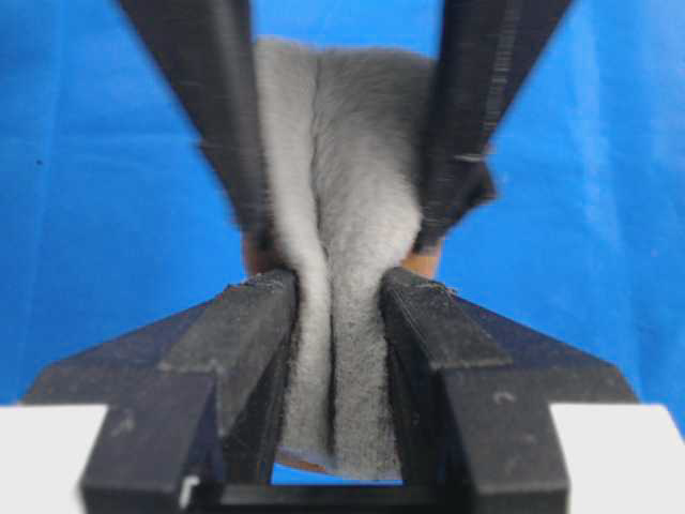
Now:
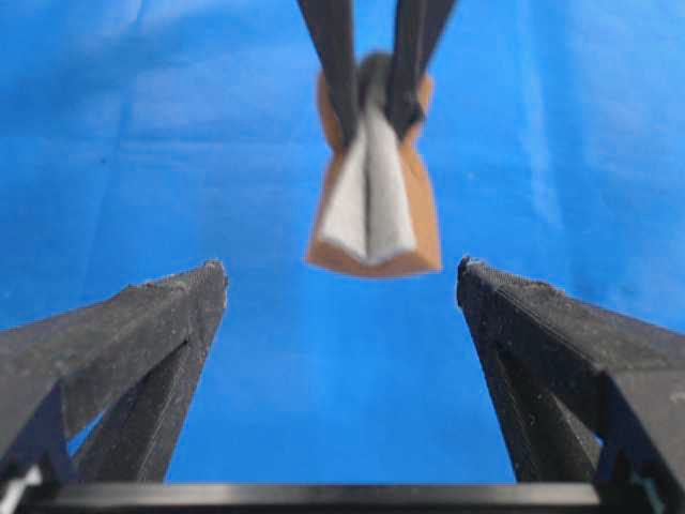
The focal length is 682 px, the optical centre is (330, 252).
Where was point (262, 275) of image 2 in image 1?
hidden
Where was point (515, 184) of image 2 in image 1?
[562, 187]
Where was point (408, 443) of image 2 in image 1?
out of view
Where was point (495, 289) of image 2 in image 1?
on the gripper
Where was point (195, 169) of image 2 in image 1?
[156, 171]
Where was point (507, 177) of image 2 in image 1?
[553, 176]
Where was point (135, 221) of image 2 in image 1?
[85, 244]
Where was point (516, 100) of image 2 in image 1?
[564, 66]
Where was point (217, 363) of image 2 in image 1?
hidden
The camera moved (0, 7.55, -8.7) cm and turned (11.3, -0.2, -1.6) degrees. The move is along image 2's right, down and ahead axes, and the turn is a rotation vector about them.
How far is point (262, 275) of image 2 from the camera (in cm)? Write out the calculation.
Same point in image 1: hidden, so can't triangulate
Depth ~ 38.7 cm
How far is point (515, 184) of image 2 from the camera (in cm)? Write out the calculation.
Same point in image 1: (562, 187)
Lens distortion: small
Without the rotation = (562, 187) rotated by (-11.3, 0.2, 1.6) degrees = (565, 329)
Shift in y = 329 - 184 = 145 px
Pixels from centre = 329 - 252 = 77 px
Depth = (focal length * move down - pixels from centre * move ahead) / shift = (682 * 7.55 - 77 * (-8.7)) / 145 = (5149.1 - (-669.9)) / 145 = 5819 / 145 = 40.1 cm
